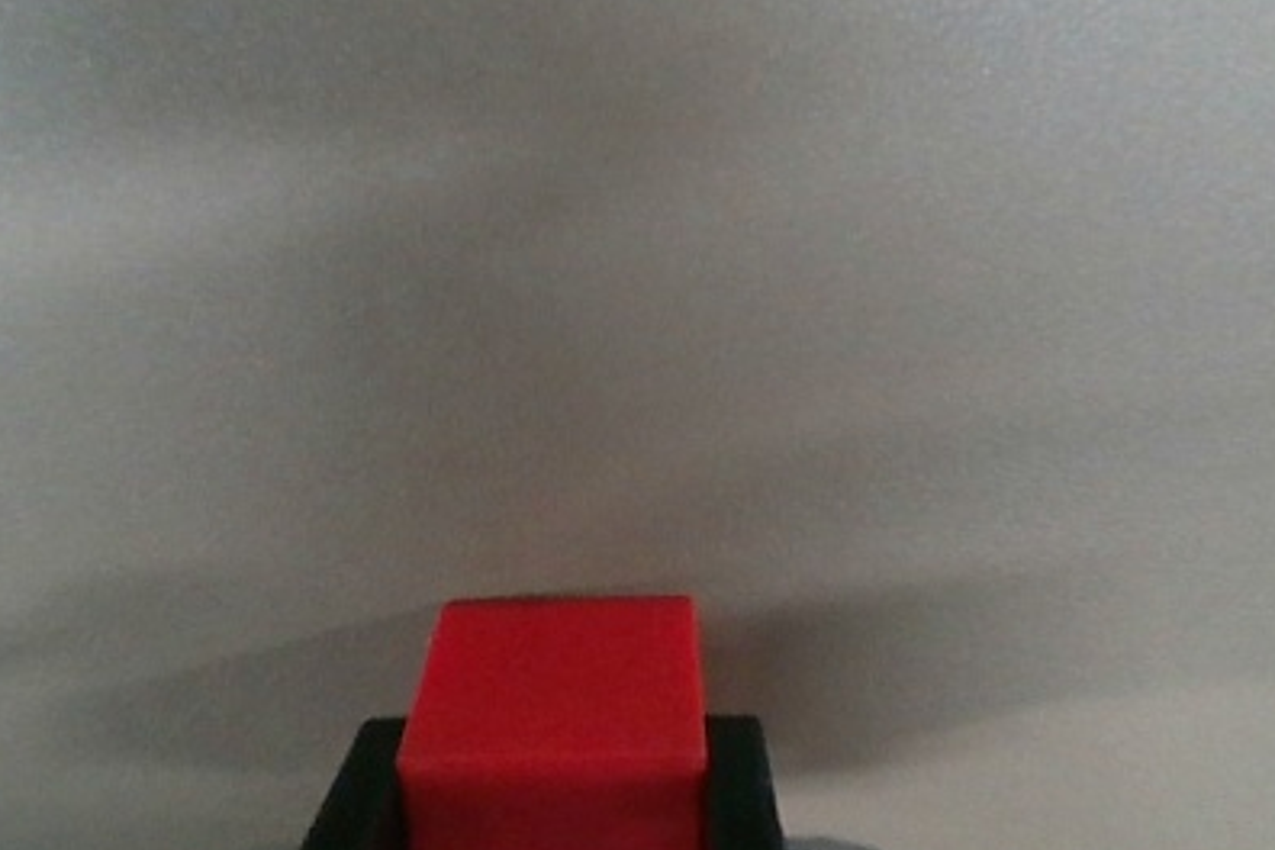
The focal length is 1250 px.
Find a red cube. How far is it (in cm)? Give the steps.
Pixel: (552, 758)
Opposite edges: (407, 800), (703, 794)
Apparent size = sqrt((703 - 407)^2 + (800 - 794)^2) = 296 px
Real size: about 3.3 cm
Depth = focal length * real size / apparent size = 1250 * 3.3 / 296 = 13.9 cm
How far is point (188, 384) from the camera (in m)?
0.161
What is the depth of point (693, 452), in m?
0.164
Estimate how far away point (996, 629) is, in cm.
17.2
